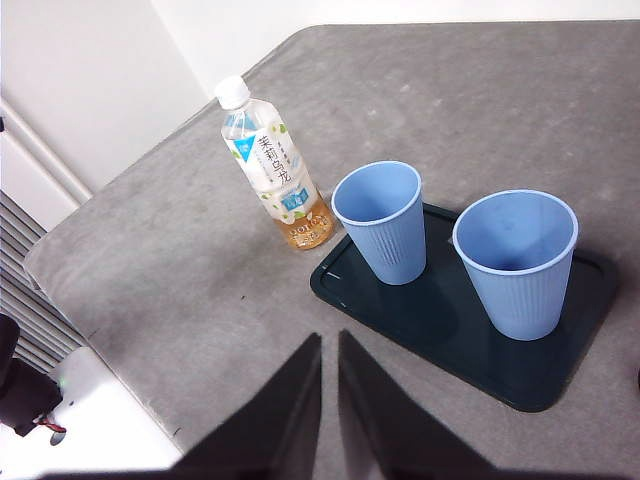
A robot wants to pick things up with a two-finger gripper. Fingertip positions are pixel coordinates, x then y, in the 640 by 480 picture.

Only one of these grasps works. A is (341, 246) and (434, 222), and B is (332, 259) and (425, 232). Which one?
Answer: A

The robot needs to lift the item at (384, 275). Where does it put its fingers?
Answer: [[338, 229], [429, 196]]

